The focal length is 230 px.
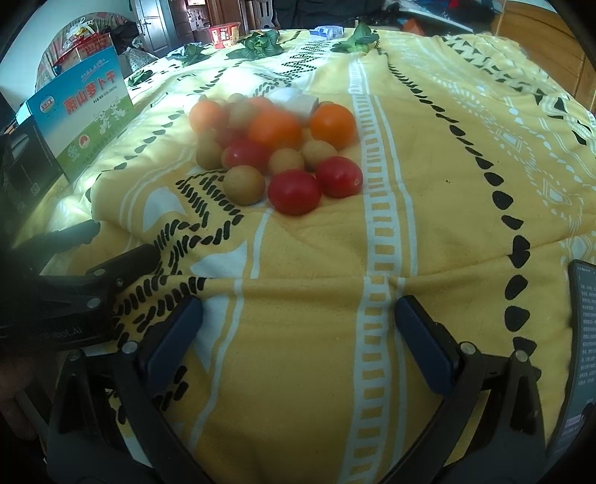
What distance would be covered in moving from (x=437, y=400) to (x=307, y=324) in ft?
0.226

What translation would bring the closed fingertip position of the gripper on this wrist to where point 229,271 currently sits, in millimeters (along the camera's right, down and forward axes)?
(-32, -20, -26)

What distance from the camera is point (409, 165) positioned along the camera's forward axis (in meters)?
0.135

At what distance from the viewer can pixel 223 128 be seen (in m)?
0.178

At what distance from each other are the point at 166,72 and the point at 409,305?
858 millimetres

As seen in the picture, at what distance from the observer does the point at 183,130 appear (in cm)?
21.7

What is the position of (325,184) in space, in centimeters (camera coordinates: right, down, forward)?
(1.8, -3.1, 13.2)

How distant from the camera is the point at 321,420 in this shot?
64 millimetres

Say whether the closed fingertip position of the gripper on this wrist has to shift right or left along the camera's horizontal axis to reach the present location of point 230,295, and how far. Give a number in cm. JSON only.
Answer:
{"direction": "left", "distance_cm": 3.0}

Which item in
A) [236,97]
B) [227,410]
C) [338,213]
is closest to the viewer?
[227,410]

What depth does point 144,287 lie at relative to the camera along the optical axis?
0.326ft

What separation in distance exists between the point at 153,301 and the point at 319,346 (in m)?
0.084

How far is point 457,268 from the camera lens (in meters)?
0.088

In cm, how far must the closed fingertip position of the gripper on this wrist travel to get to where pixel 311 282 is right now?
3.9

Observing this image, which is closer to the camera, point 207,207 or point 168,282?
point 168,282

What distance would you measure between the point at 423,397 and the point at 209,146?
212 millimetres

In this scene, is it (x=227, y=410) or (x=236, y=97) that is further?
(x=236, y=97)

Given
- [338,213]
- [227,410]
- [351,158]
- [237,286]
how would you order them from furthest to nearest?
1. [351,158]
2. [338,213]
3. [237,286]
4. [227,410]

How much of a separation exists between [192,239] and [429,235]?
12.3 centimetres

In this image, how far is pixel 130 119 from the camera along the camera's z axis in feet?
0.889

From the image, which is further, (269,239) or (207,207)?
(207,207)

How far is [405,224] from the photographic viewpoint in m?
0.108

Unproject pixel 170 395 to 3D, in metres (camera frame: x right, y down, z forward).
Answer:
(-0.054, 0.069, 0.071)

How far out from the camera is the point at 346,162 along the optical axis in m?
0.129

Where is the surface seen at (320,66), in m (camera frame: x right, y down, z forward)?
(0.046, -0.292, 0.309)

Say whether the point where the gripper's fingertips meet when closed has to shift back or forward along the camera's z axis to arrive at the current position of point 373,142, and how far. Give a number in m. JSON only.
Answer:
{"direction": "forward", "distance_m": 0.027}

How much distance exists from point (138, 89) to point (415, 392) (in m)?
0.751
